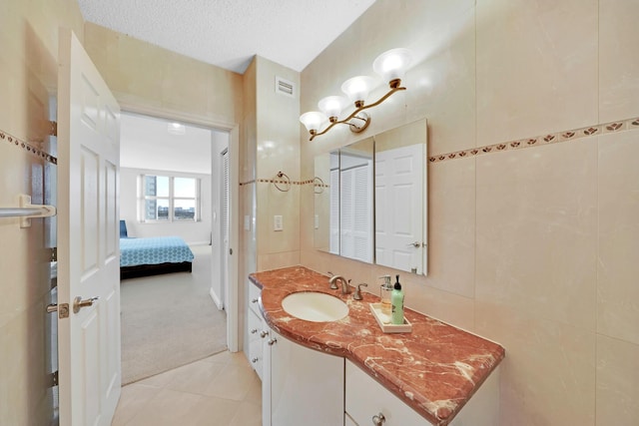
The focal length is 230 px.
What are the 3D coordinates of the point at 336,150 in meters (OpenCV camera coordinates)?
(0.13, -0.46, 1.68)

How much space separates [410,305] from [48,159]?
1942 mm

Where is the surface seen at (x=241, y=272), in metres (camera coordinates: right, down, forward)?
(-0.72, 0.55, 2.13)

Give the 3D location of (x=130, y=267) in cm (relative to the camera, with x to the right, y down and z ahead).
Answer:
(-359, 104, 439)

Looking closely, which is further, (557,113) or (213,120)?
(213,120)

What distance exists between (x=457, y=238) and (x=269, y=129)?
1.59 metres

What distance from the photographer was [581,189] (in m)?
0.73

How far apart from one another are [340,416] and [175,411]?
1394 mm

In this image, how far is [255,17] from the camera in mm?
1518

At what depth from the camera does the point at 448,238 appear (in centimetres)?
106

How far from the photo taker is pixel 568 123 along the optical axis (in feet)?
2.48

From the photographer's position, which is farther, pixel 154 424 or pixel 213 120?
pixel 213 120

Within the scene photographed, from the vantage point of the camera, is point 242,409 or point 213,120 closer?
point 242,409

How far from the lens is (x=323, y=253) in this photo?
1.82m

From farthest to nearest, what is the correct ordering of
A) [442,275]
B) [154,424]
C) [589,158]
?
[154,424] → [442,275] → [589,158]

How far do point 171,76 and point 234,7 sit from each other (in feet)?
2.59

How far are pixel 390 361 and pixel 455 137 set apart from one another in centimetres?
95

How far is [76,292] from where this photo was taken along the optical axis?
98 cm

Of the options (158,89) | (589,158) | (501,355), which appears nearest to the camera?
(589,158)

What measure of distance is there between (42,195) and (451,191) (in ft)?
6.17

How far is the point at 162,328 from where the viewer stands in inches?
103

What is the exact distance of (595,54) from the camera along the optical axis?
710mm

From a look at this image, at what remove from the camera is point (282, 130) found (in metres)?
2.00
